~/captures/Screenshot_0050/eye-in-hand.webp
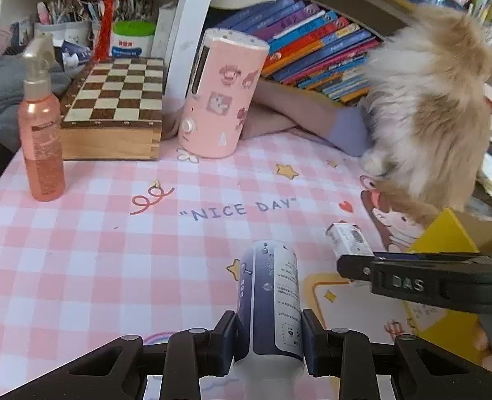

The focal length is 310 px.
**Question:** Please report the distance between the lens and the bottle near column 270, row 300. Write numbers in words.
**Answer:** Thirteen centimetres

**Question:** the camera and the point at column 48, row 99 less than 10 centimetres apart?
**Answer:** No

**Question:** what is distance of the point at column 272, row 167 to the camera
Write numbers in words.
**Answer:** Forty-five centimetres

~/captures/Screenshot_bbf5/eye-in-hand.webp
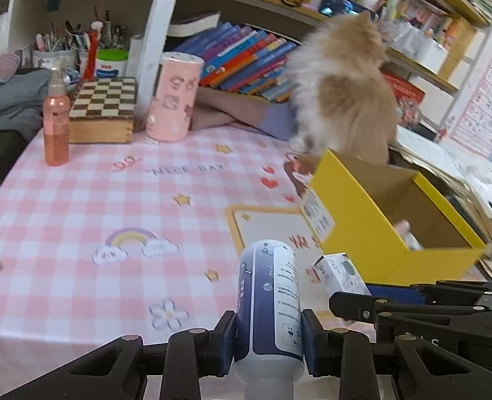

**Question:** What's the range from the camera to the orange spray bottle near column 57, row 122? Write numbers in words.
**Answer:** Forty centimetres

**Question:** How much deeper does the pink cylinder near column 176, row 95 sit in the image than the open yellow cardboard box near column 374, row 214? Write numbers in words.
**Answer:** Seventeen centimetres

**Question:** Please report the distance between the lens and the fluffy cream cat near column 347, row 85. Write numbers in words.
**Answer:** Fifty-nine centimetres

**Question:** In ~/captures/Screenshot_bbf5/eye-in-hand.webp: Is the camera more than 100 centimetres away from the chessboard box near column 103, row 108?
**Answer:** No

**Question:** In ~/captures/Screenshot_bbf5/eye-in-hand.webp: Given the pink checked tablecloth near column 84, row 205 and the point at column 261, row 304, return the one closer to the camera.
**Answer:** The point at column 261, row 304

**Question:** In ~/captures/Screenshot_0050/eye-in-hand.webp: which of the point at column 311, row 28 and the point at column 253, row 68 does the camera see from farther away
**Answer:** The point at column 311, row 28

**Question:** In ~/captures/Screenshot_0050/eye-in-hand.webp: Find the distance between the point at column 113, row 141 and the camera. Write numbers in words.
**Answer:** Thirty-five centimetres

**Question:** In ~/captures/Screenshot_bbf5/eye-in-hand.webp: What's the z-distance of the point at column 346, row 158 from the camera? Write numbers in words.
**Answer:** Forty-eight centimetres

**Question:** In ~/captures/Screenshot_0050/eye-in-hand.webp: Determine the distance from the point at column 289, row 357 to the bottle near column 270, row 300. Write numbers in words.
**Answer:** Three centimetres

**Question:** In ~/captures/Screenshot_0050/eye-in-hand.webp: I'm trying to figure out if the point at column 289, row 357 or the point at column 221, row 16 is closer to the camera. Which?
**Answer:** The point at column 289, row 357

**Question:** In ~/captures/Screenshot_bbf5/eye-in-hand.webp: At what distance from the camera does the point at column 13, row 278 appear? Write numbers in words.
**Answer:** Twenty-six centimetres

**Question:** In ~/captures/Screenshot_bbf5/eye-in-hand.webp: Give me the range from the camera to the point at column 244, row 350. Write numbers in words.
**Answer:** Eleven centimetres

